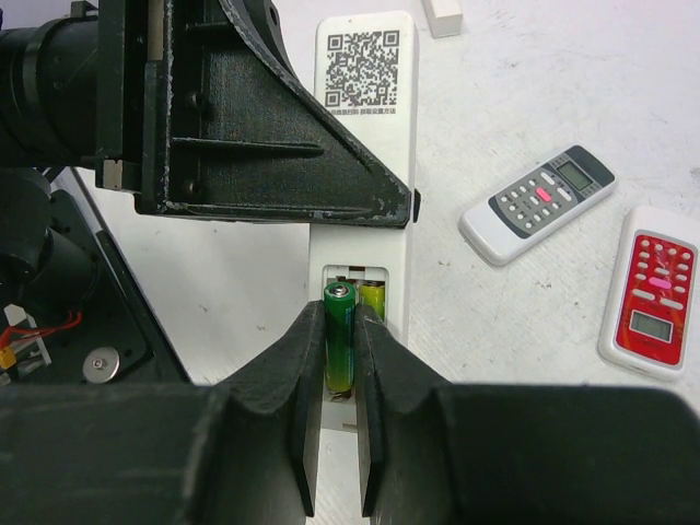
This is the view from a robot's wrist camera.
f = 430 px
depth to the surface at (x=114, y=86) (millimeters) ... 138
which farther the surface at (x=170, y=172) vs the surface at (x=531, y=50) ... surface at (x=531, y=50)
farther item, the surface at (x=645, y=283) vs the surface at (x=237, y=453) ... surface at (x=645, y=283)
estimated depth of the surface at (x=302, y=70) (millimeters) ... 454
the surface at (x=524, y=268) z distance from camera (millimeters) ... 344
